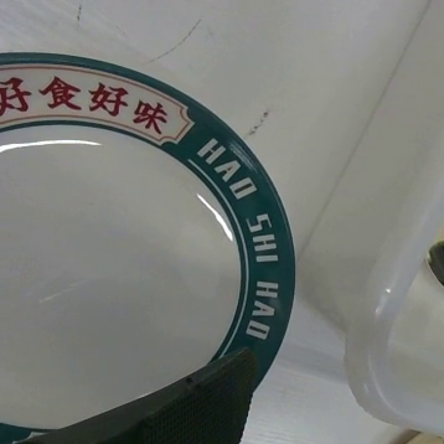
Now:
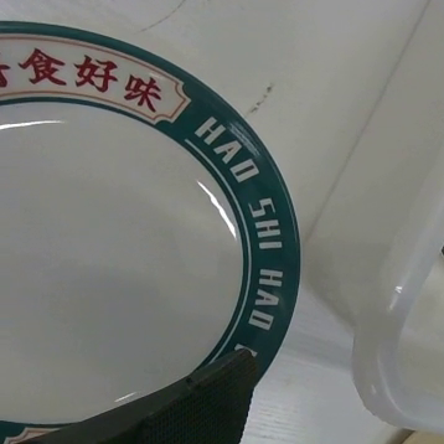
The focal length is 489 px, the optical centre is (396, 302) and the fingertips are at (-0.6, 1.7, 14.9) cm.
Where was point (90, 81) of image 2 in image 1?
[102, 106]
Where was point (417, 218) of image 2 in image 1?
[404, 227]
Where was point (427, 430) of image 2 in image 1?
[421, 431]
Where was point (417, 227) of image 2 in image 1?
[404, 234]
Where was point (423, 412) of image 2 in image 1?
[417, 411]
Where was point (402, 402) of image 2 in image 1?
[395, 401]
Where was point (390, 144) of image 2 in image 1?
[379, 163]
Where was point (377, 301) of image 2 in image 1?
[367, 305]
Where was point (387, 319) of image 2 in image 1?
[377, 320]
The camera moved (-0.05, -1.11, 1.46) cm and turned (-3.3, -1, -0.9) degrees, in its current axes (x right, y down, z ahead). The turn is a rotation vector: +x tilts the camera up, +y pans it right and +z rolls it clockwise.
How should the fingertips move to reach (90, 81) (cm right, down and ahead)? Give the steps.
In image 1: (102, 106)
Lens distortion: small
With the camera's turn undone = (102, 106) rotated by (3.3, 1, 0.9) degrees = (110, 70)
Parallax in x = 110 - 90 = 20 px
Pixels from centre = 110 - 396 = -286 px
Depth = (focal length * move right - pixels from centre * move ahead) / parallax = (489 * (-0.05) - (-286) * 1.46) / 20 = (-24.45 - (-417.56)) / 20 = 393.11 / 20 = 19.7 cm
Right of the camera: about -12.5 cm
Down from the camera: about -9.0 cm
Offset = (right, down, depth) - fingertips = (-12.5, -9.0, 19.7) - (-0.6, 1.7, 14.9) = (-11.9, -10.7, 4.8) cm
Between the fingers? no
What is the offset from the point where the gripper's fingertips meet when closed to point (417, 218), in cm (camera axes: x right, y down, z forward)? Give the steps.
In image 1: (404, 227)
Lens distortion: small
With the camera's turn undone = (404, 227) rotated by (3.3, 1, 0.9) degrees = (414, 198)
Parallax in y = 198 - 218 = -20 px
Pixels from centre = 198 - 302 = -104 px
Depth = (focal length * move down - pixels from centre * move ahead) / parallax = (489 * (-1.11) - (-104) * 1.46) / (-20) = (-542.79 - (-151.84)) / (-20) = -390.95 / (-20) = 19.5 cm
Right of the camera = (x - centre x) * depth / focal length = (417 - 396) * 19.5 / 489 = 0.8 cm
Down from the camera = (y - centre y) * depth / focal length = (218 - 302) * 19.5 / 489 = -3.3 cm
Offset = (right, down, depth) - fingertips = (0.8, -3.3, 19.5) - (-0.6, 1.7, 14.9) = (1.4, -5.0, 4.6) cm
Between the fingers? no
